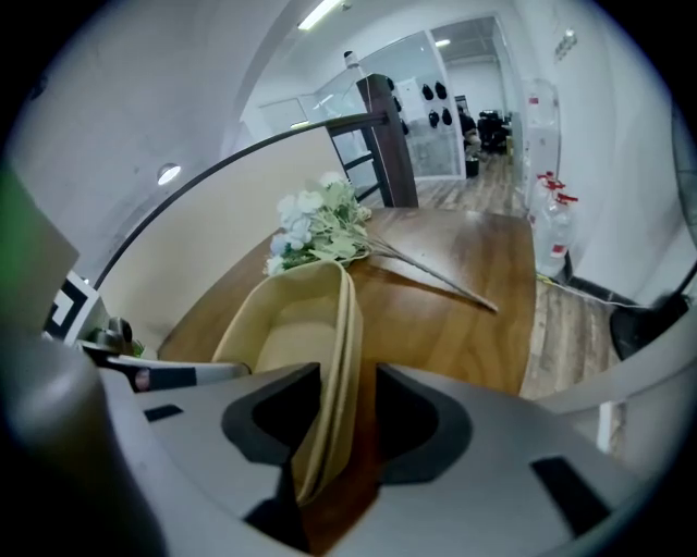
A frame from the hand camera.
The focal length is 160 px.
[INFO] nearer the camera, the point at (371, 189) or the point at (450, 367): point at (450, 367)
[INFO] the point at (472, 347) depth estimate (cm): 9.7
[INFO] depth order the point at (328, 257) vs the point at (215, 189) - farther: point at (215, 189)
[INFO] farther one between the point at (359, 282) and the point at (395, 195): point at (395, 195)
